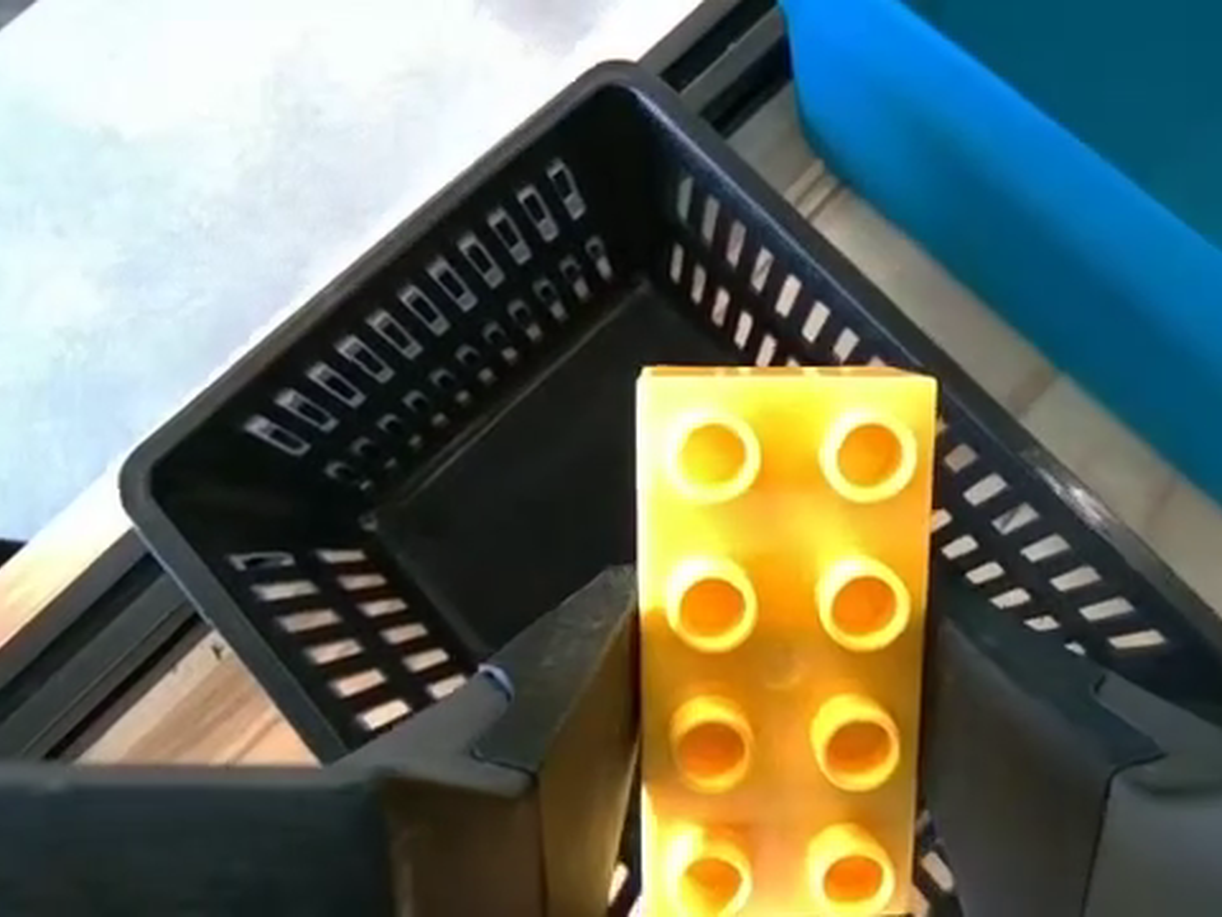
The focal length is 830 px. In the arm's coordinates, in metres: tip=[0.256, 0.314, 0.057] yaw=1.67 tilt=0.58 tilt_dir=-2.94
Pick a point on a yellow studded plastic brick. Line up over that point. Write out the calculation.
Yellow studded plastic brick: pixel (790, 635)
Going straight down, the gripper lands at: (779, 610)
Offset right in the image ~ 0.001 m
Offset up in the image ~ -0.004 m
Image right, in the arm's axes = (cos(yaw), sin(yaw)) = (cos(1.67), sin(1.67)) = (-0.099, 0.995)
Image up, in the arm's axes = (-sin(yaw), cos(yaw)) = (-0.995, -0.099)
Move = offset right * image right + offset up * image up = 0.001 * (-0.099, 0.995) + (-0.004) * (-0.995, -0.099) = (0.004, 0.001) m
Goal = tip + move = (0.256, 0.314) + (0.004, 0.001) = (0.260, 0.315) m
Length of the move = sqrt(0.004**2 + 0.001**2) = 0.004 m
Lined up to begin with (within 0.02 m)? 0.004 < 0.02, so yes
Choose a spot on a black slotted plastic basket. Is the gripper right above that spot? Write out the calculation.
Black slotted plastic basket: pixel (393, 485)
Going straight down, the gripper lands at: (779, 610)
Offset right in the image ~ -0.081 m
Offset up in the image ~ 0.029 m
Image right, in the arm's axes = (cos(yaw), sin(yaw)) = (cos(1.67), sin(1.67)) = (-0.099, 0.995)
Image up, in the arm's axes = (-sin(yaw), cos(yaw)) = (-0.995, -0.099)
Move = offset right * image right + offset up * image up = -0.081 * (-0.099, 0.995) + 0.029 * (-0.995, -0.099) = (-0.021, -0.083) m
Goal = tip + move = (0.256, 0.314) + (-0.021, -0.083) = (0.235, 0.231) m
Length of the move = sqrt((-0.021)**2 + (-0.083)**2) = 0.086 m
Lined up (within 0.02 m)? 0.086 >= 0.02, so no
